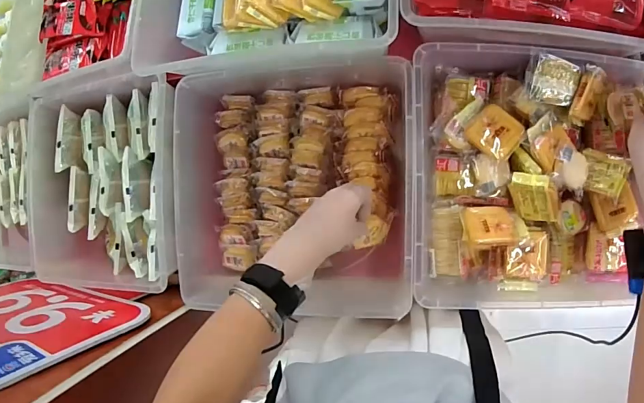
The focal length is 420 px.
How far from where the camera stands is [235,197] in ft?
1.950

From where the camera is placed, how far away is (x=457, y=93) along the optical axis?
0.472 m

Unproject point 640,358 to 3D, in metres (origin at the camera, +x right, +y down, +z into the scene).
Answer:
(0.280, 0.137, 0.276)

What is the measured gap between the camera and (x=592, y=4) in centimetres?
30.1

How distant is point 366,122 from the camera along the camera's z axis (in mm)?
547

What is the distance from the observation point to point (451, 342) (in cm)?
44.3

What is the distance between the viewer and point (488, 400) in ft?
1.177

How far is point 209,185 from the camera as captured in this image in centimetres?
58.6

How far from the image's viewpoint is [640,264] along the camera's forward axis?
31.3 centimetres

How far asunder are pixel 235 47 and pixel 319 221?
239mm

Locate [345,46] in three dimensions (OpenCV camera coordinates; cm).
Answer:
(2.1, -17.4, 45.3)

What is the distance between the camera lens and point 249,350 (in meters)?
0.360

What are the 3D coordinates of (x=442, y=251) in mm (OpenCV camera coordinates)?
(146, 60, 495)
